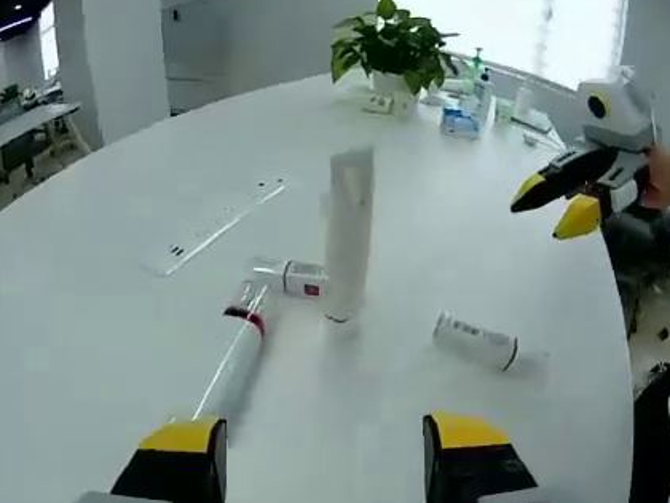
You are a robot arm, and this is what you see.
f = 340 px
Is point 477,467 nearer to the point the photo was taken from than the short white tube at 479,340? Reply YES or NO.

YES

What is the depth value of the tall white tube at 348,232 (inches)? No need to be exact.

about 9 in

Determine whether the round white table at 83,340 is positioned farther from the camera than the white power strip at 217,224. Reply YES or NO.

NO

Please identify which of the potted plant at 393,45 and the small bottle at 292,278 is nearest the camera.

the small bottle

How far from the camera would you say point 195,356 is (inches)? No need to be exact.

about 11 in

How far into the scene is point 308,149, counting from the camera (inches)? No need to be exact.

about 27 in

